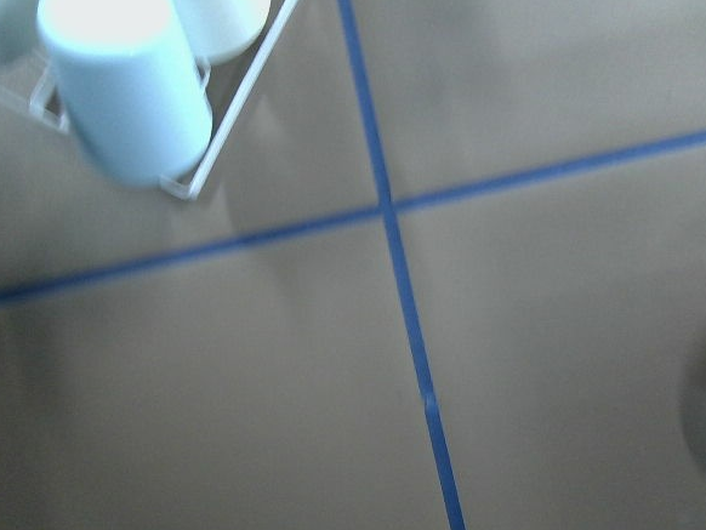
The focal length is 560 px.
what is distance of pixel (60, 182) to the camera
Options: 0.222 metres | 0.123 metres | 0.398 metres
0.398 metres
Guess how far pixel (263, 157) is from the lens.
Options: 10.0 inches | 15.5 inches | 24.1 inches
15.5 inches
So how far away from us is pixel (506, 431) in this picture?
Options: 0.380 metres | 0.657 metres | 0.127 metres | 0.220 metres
0.380 metres
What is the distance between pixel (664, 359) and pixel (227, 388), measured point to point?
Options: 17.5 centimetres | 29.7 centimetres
29.7 centimetres
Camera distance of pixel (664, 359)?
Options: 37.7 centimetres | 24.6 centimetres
37.7 centimetres
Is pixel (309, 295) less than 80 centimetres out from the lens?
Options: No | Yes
Yes
